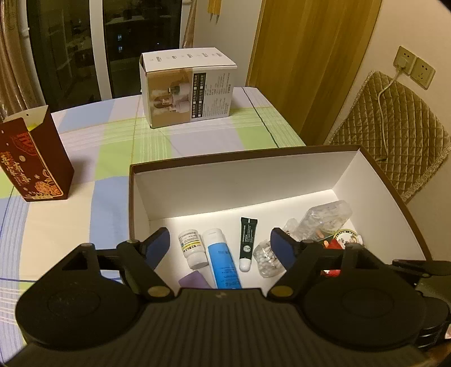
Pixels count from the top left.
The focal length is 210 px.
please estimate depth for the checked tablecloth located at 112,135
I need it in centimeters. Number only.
40.0
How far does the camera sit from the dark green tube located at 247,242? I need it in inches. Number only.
11.0
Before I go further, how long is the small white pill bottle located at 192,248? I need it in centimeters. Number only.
5.2
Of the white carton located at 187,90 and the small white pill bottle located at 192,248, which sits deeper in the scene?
white carton
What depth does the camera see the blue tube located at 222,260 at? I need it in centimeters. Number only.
24.3
